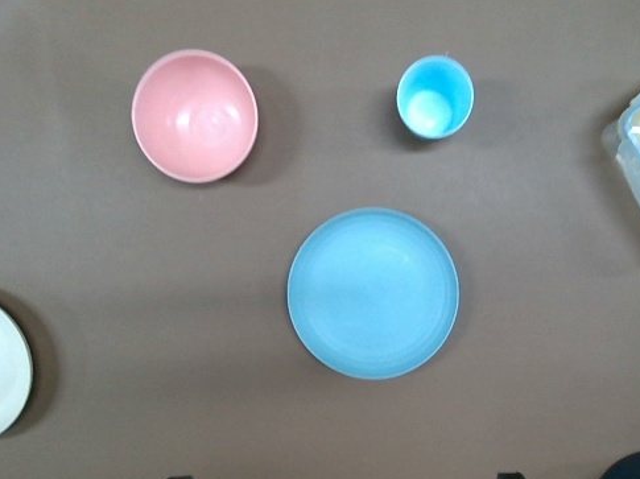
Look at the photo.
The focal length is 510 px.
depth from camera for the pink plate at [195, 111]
approximately 0.589 m

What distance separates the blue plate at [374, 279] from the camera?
approximately 0.614 m

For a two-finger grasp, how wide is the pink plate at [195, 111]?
approximately 0.138 m

